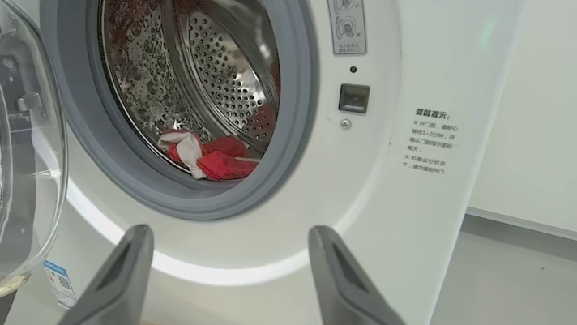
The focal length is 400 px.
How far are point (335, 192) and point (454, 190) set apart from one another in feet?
0.302

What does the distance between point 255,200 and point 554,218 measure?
2.414 feet

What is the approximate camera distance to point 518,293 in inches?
31.81

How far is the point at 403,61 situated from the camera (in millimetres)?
286

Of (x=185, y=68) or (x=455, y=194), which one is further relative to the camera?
(x=185, y=68)

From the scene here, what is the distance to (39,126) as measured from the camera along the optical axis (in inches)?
11.79

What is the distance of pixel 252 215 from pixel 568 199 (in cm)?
71.7

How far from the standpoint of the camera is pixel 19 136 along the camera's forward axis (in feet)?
0.903

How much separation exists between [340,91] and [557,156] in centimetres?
67.2

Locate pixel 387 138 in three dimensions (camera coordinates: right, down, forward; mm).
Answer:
(69, -16, 312)

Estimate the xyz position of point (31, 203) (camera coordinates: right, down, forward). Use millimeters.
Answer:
(-189, 27, 268)

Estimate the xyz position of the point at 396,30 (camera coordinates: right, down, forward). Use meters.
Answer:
(0.067, -0.083, 0.289)

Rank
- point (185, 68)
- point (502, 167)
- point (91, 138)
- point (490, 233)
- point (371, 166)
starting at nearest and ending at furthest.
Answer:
point (371, 166) → point (91, 138) → point (185, 68) → point (502, 167) → point (490, 233)

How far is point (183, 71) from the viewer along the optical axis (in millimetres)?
755

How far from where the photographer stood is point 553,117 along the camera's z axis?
80.6 cm

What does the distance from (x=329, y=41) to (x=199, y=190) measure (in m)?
0.226

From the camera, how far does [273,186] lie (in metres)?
0.374

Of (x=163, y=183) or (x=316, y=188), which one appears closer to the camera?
(x=316, y=188)

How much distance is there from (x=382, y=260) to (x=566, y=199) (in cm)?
66.9

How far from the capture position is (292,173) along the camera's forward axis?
0.368m

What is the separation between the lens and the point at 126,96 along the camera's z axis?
20.86 inches

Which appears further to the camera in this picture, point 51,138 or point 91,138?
point 91,138

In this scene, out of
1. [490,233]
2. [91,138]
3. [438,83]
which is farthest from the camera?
[490,233]
